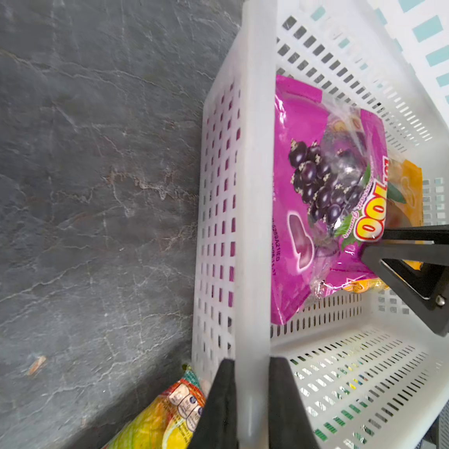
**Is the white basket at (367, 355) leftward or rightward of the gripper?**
Right.

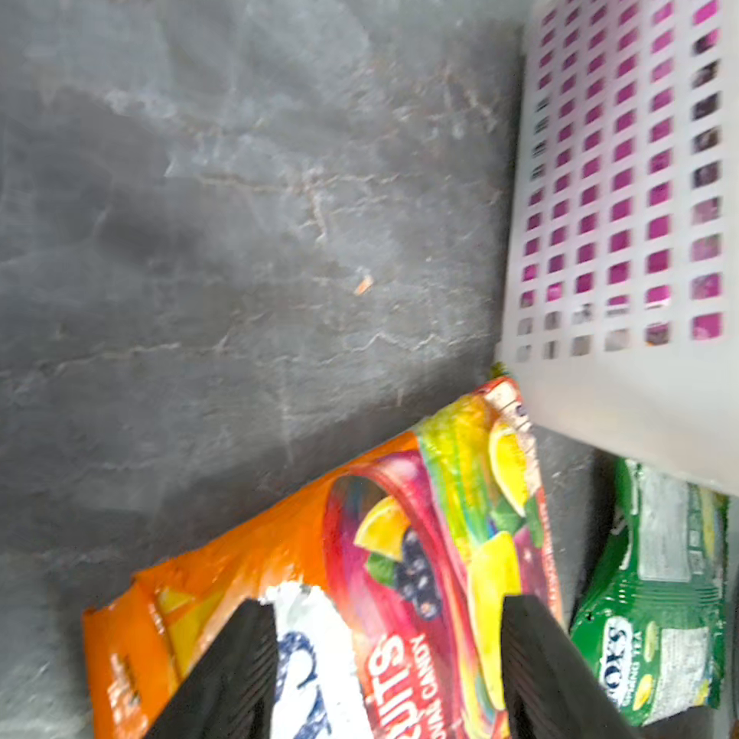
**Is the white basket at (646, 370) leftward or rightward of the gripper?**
Right.

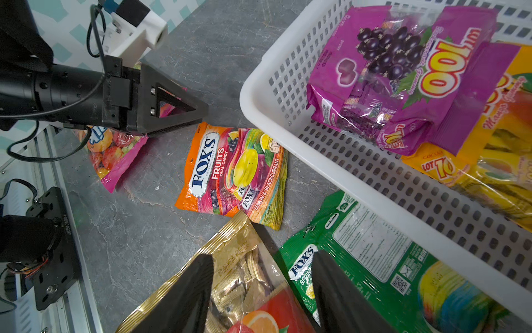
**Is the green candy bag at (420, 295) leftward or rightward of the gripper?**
Right.

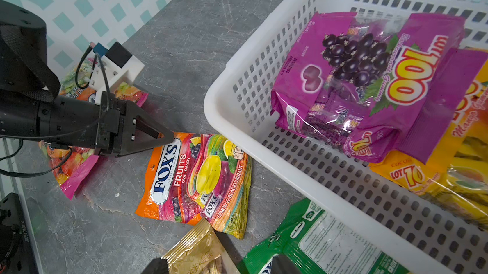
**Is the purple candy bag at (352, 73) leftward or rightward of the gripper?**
Right.

